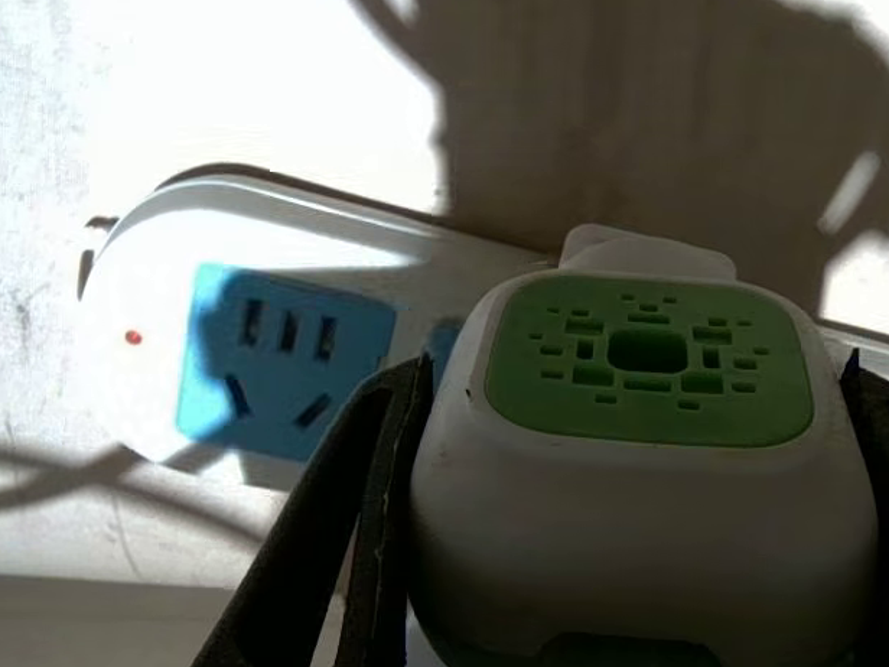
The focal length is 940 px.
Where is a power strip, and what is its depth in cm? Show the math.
Position in the image: (267, 289)
Opposite edges: (265, 485), (337, 198)
Apparent size = sqrt((337 - 265)**2 + (485 - 198)**2) = 296 px
Real size ~ 5.9 cm
Depth = focal length * real size / apparent size = 940 * 5.9 / 296 = 18.7 cm
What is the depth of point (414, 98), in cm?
18.2
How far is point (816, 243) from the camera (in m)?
0.203
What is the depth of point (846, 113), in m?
0.192
